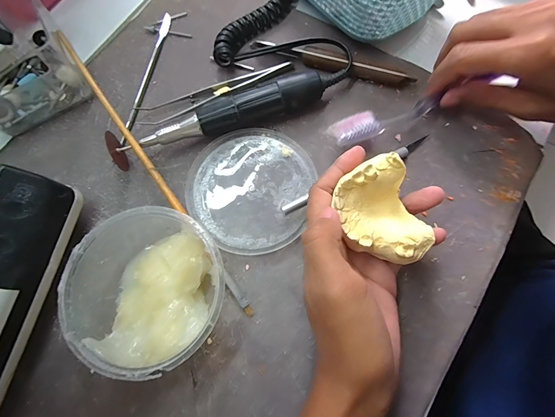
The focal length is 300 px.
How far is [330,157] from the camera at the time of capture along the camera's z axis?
0.250 meters

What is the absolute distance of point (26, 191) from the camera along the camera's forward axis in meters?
0.189

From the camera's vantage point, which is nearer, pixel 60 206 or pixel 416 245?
pixel 416 245

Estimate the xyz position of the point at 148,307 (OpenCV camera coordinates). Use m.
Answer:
(-0.087, 0.067, 0.200)

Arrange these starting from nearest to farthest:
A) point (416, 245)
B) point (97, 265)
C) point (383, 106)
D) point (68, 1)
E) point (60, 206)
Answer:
1. point (416, 245)
2. point (60, 206)
3. point (97, 265)
4. point (383, 106)
5. point (68, 1)

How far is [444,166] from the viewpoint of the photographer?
0.810 ft

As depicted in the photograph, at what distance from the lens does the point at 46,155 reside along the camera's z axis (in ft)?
0.846

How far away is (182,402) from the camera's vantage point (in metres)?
0.203

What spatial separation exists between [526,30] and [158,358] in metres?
0.309

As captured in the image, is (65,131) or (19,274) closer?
(19,274)

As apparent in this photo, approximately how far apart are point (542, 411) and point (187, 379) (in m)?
0.257

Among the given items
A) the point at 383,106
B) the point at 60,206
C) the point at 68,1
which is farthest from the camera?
the point at 68,1

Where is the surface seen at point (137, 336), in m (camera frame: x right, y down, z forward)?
(-0.091, 0.083, 0.193)

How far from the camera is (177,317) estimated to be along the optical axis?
19.6 cm

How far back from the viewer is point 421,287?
21.9 cm

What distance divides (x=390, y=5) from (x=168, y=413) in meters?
0.336

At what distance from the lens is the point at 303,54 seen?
10.45 inches

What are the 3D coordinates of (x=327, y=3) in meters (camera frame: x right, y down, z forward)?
(0.043, -0.176, 0.256)

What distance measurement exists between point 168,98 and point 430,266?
26.4cm

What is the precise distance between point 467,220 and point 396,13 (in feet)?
0.569

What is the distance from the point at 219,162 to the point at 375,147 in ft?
0.433

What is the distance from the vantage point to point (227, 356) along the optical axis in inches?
8.26

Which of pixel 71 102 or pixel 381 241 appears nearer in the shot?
pixel 381 241
